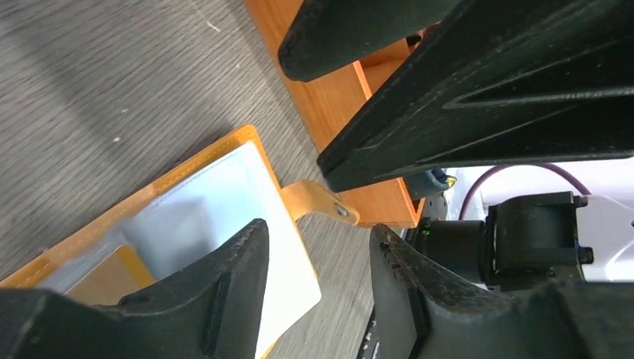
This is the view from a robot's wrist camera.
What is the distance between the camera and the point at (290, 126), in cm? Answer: around 23.4 centimeters
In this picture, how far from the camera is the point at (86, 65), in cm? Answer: around 13.6 centimeters
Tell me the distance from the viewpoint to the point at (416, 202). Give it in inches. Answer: around 11.0 inches
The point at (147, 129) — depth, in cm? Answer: around 15.4 centimeters
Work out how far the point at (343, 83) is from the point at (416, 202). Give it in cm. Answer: around 11.2 centimeters
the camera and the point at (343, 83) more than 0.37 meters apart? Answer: nope
